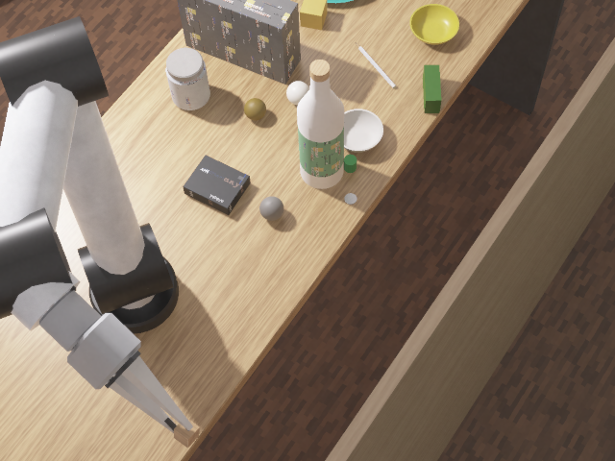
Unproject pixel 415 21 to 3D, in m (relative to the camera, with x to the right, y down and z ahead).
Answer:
(0.202, -0.390, 2.061)

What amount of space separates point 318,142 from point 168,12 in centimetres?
127.3

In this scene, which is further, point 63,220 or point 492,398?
point 492,398

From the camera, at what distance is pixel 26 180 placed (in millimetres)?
1328

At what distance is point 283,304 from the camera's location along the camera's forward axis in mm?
1812

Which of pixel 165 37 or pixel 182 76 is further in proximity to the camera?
pixel 165 37

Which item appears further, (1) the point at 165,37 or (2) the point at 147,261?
(1) the point at 165,37

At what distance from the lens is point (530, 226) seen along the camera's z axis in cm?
164.1

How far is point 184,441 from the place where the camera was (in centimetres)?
133.1

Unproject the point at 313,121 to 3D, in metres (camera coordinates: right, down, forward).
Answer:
(0.010, -0.172, 1.740)

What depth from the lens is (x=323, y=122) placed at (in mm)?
1740

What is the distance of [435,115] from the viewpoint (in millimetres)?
1979

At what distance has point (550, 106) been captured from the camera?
275.0 centimetres

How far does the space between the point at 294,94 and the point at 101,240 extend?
0.510m

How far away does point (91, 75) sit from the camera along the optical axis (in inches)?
54.71

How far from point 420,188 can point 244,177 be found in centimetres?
84.1

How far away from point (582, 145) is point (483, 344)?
0.426 metres

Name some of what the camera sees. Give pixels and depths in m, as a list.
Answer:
- block (431, 88): 1.957 m
